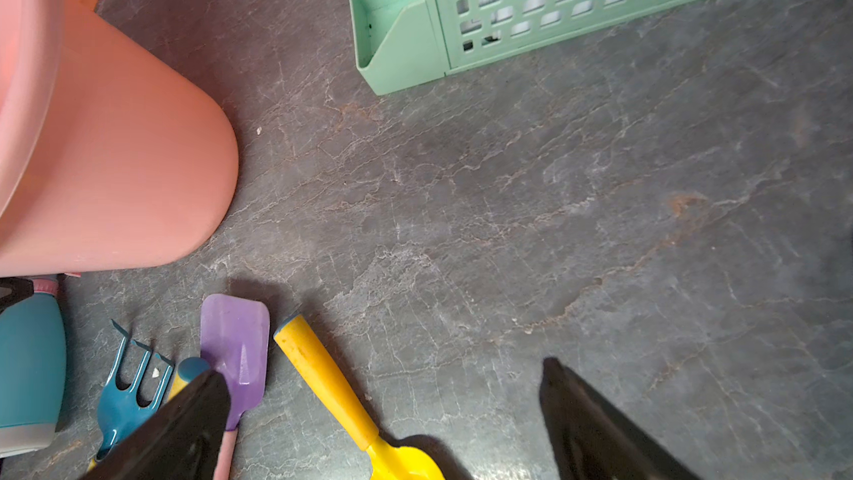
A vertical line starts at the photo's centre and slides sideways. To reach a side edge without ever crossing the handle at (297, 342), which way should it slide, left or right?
right
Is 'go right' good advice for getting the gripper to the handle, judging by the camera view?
no
